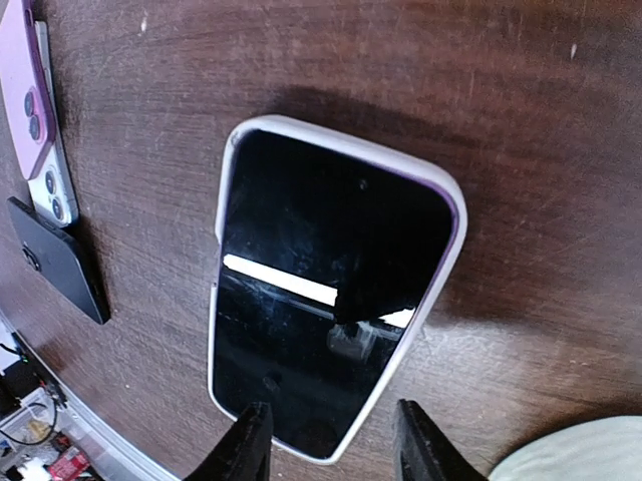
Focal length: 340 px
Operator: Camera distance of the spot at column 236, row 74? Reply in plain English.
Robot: The spot at column 236, row 74 sits 10.6 centimeters from the camera.
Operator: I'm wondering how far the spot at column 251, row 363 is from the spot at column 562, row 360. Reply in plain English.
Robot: The estimated distance from the spot at column 251, row 363 to the spot at column 562, row 360 is 12.0 centimeters.
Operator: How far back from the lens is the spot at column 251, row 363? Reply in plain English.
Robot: The range from the camera to the spot at column 251, row 363 is 13.2 centimeters.
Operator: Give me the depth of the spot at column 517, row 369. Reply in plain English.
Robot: In camera coordinates, the spot at column 517, row 369 has a depth of 10.2 centimeters.
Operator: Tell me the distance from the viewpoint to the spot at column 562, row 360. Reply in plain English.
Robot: The camera sees the spot at column 562, row 360 at a depth of 9.4 centimeters.
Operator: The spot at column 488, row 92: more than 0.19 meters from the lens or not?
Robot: nope
